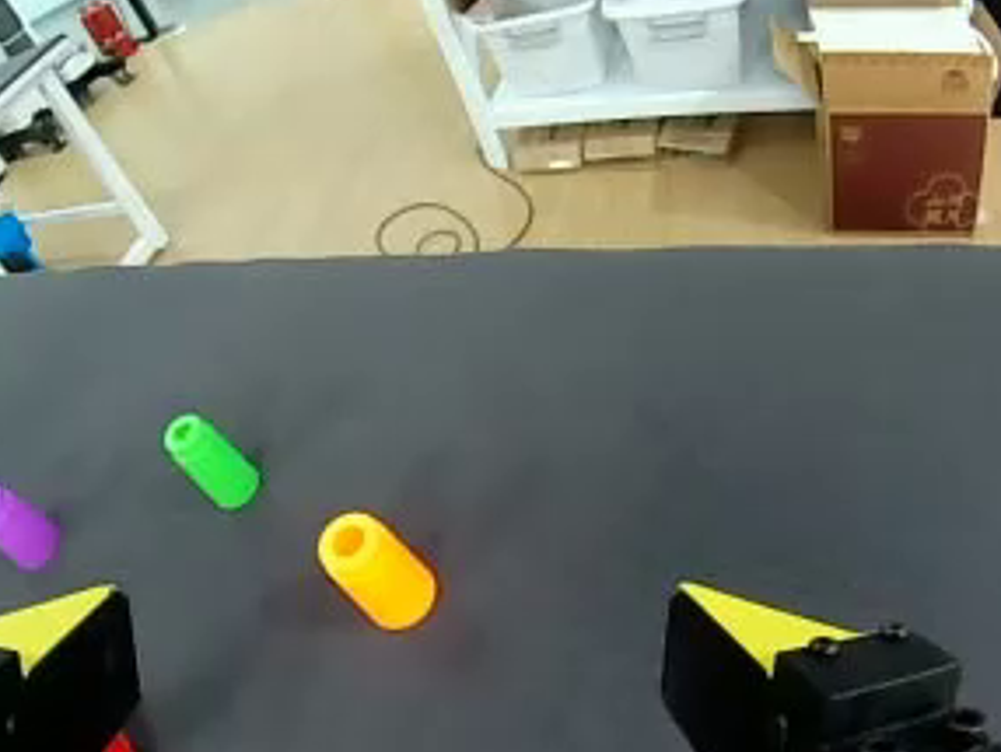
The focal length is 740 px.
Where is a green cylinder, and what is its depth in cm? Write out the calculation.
Position in the image: (197, 442)
Edge pixels: (172, 422), (249, 499)
Apparent size = sqrt((249 - 172)**2 + (499 - 422)**2) = 109 px
Actual size ~ 5.9 cm
Distance from the camera = focal length * actual size / apparent size = 740 * 5.9 / 109 = 40.1 cm
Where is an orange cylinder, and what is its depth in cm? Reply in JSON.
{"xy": [383, 575], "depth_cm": 29.1}
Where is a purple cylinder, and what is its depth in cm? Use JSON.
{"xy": [26, 536], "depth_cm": 40.2}
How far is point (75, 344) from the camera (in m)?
0.579
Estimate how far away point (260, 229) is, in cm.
210.4
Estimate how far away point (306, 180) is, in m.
2.207
